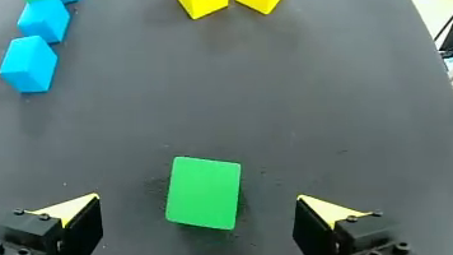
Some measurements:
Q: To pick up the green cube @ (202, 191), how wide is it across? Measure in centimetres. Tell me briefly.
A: The breadth of the green cube @ (202, 191) is about 3.1 centimetres.
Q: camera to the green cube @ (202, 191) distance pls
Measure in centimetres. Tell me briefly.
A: The range from the camera to the green cube @ (202, 191) is 11.4 centimetres.
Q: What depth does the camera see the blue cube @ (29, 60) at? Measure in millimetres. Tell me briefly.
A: The blue cube @ (29, 60) is at a depth of 157 millimetres.
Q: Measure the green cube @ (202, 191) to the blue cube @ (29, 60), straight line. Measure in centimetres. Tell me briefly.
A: The green cube @ (202, 191) and the blue cube @ (29, 60) sit about 14.2 centimetres from each other.
